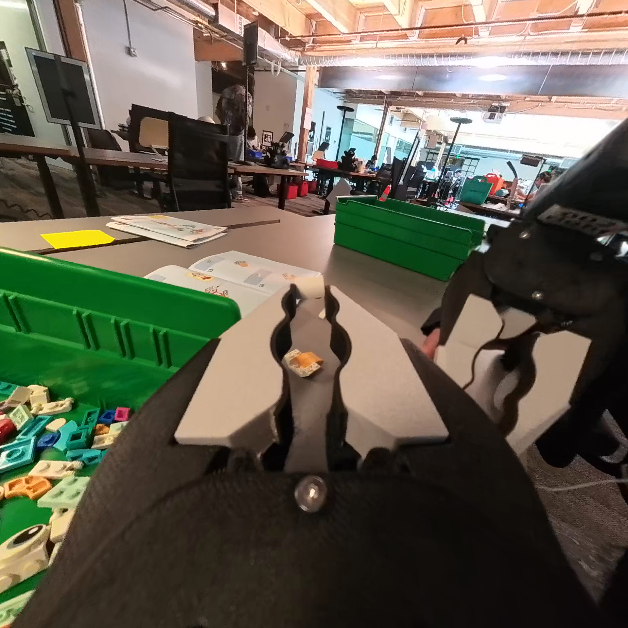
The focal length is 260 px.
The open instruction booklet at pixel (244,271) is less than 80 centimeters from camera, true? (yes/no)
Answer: Yes.
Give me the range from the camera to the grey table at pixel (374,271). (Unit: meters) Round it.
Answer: Approximately 0.50 meters.
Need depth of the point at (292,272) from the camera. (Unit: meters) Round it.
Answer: Approximately 0.43 meters.
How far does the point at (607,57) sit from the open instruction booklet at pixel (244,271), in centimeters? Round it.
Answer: Approximately 621 centimeters.
